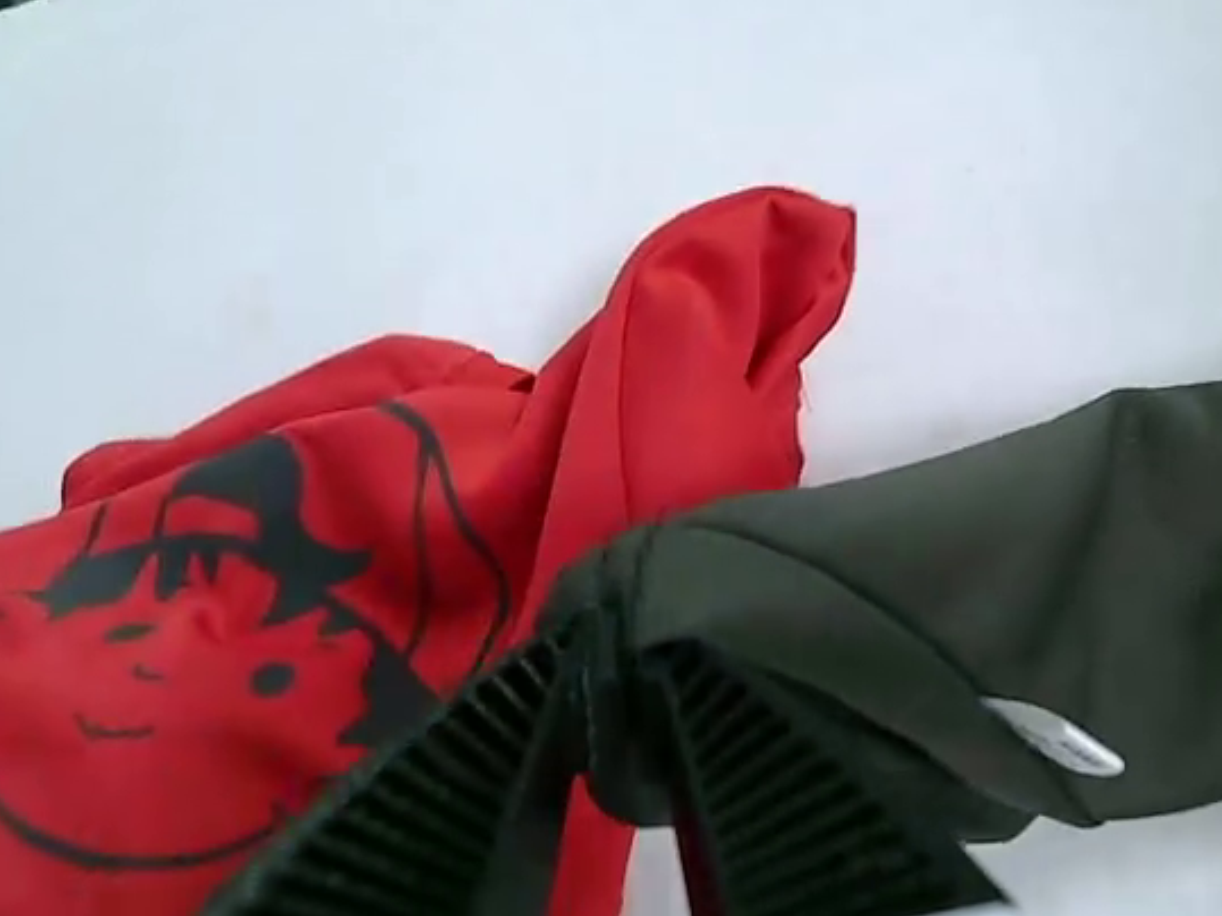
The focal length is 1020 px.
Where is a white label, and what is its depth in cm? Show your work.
Location: (1055, 738)
Opposite edges: (990, 698), (1117, 774)
Apparent size = √((1117 - 990)² + (774 - 698)²) = 148 px
Real size ≈ 2.7 cm
Distance from the camera = focal length · real size / apparent size = 1020 · 2.7 / 148 = 18.6 cm
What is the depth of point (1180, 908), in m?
0.201
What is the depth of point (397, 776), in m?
0.098
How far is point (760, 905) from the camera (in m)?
0.085
